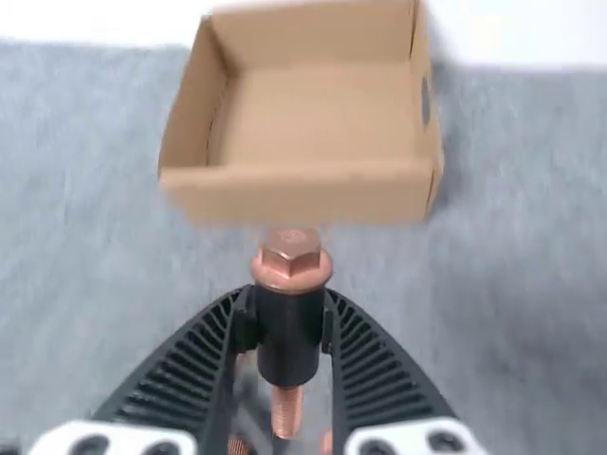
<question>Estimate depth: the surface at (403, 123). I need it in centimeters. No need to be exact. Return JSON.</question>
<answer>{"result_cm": 37}</answer>
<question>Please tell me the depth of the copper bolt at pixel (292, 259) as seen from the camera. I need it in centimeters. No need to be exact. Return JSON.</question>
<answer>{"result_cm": 10}</answer>
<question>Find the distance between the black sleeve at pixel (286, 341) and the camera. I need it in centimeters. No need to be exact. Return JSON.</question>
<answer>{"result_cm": 11}</answer>
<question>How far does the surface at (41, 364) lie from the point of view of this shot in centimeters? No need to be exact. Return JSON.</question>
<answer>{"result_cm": 31}</answer>
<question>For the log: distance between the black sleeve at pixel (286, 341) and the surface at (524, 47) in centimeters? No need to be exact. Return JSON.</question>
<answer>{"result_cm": 38}</answer>
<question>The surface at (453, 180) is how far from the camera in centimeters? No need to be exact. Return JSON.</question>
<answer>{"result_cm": 34}</answer>
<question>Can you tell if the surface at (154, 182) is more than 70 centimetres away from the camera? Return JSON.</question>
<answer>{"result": false}</answer>
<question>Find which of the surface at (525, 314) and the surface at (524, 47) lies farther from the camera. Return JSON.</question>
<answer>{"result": "surface at (524, 47)"}</answer>
